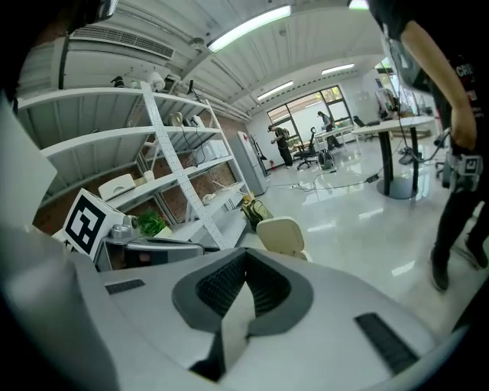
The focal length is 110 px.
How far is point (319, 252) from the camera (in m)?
0.785
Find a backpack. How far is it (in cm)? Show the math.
Location: (255, 211)
Opposite edges: (247, 217), (264, 205)
Span in the image = sqrt((264 - 247)**2 + (217 - 205)**2) = 21 px
Actual span ~ 26.4 cm
Depth = focal length * actual span / span in the image = 110 * 26.4 / 21 = 138.3 cm
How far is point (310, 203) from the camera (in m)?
1.473
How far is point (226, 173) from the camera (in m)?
2.548
